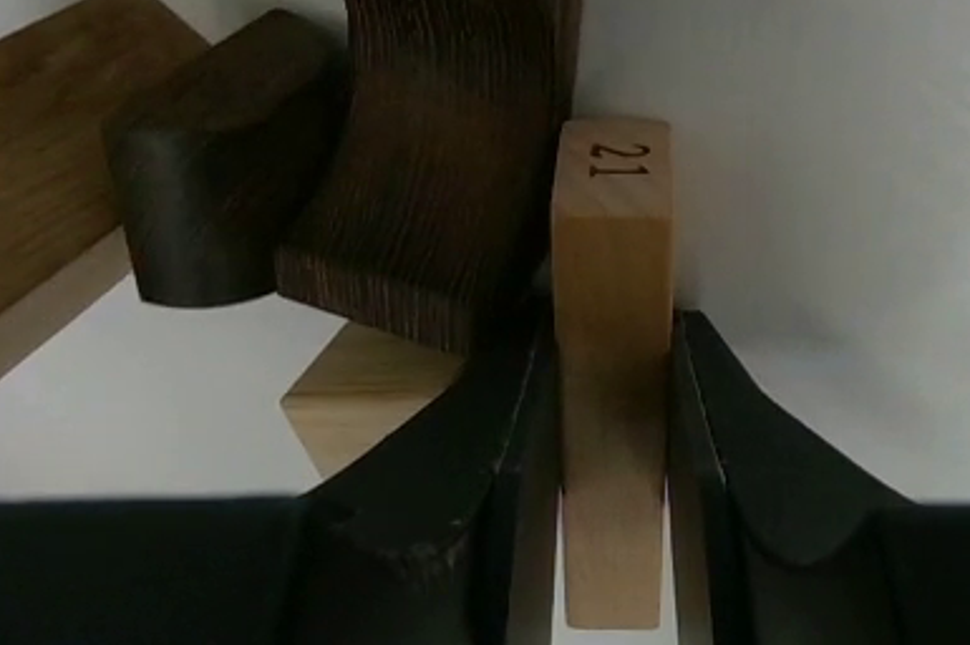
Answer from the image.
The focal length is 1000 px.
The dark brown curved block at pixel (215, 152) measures 3cm across.
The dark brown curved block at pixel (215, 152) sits 11cm from the camera.
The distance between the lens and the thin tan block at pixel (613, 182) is 12cm.
